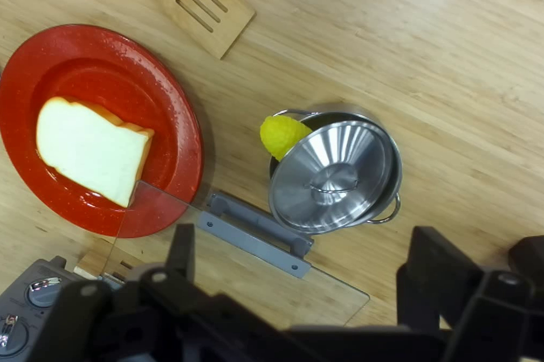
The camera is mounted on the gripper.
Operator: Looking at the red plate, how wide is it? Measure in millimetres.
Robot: 259 mm
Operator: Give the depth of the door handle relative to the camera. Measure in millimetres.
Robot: 421 mm
